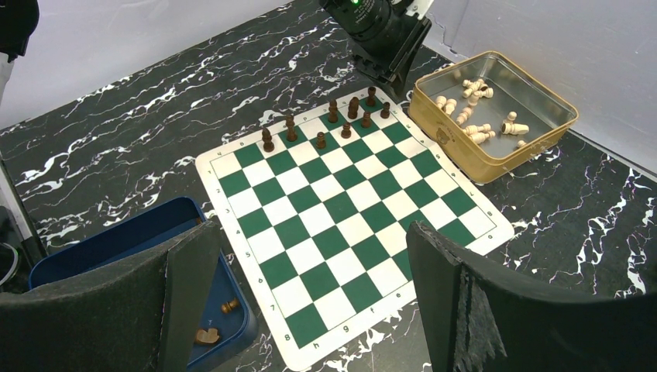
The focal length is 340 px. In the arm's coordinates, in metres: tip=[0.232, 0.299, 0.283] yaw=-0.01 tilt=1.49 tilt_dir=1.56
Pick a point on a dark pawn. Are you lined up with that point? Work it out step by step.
Dark pawn: pixel (386, 105)
Where the gripper would land, going straight down: (324, 346)
Gap right in the image ≈ 0.103 m
Gap up in the image ≈ 0.346 m
Image right, in the arm's axes = (cos(yaw), sin(yaw)) = (cos(-0.01), sin(-0.01)) = (1.000, -0.010)
Image up, in the arm's axes = (-sin(yaw), cos(yaw)) = (0.010, 1.000)
Move = gap right × image right + gap up × image up = 0.103 × (1.000, -0.010) + 0.346 × (0.010, 1.000) = (0.106, 0.345) m
Target = tip + move = (0.232, 0.299) + (0.106, 0.345) = (0.338, 0.644) m
Distance to move = √(0.106² + 0.345²) = 0.361 m
Lined up (within 0.02 m)? 0.361 ≥ 0.02, so no
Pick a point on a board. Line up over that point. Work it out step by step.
Board: pixel (318, 208)
Where the gripper would land, going straight down: (324, 346)
Gap right in the image ≈ -0.008 m
Gap up in the image ≈ 0.172 m
Image right, in the arm's axes = (cos(yaw), sin(yaw)) = (cos(-0.01), sin(-0.01)) = (1.000, -0.010)
Image up, in the arm's axes = (-sin(yaw), cos(yaw)) = (0.010, 1.000)
Move = gap right × image right + gap up × image up = -0.008 × (1.000, -0.010) + 0.172 × (0.010, 1.000) = (-0.006, 0.172) m
Target = tip + move = (0.232, 0.299) + (-0.006, 0.172) = (0.226, 0.471) m
Distance to move = √((-0.006)² + 0.172²) = 0.172 m
Lined up before moving (within 0.02 m)? 0.172 ≥ 0.02, so no
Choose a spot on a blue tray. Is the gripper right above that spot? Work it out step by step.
Blue tray: pixel (151, 228)
Where the gripper would land, going straight down: (324, 346)
Gap right in the image ≈ -0.214 m
Gap up in the image ≈ 0.133 m
Image right, in the arm's axes = (cos(yaw), sin(yaw)) = (cos(-0.01), sin(-0.01)) = (1.000, -0.010)
Image up, in the arm's axes = (-sin(yaw), cos(yaw)) = (0.010, 1.000)
Move = gap right × image right + gap up × image up = -0.214 × (1.000, -0.010) + 0.133 × (0.010, 1.000) = (-0.213, 0.135) m
Target = tip + move = (0.232, 0.299) + (-0.213, 0.135) = (0.019, 0.434) m
Distance to move = √((-0.213)² + 0.135²) = 0.252 m
Lined up (within 0.02 m)? 0.252 ≥ 0.02, so no
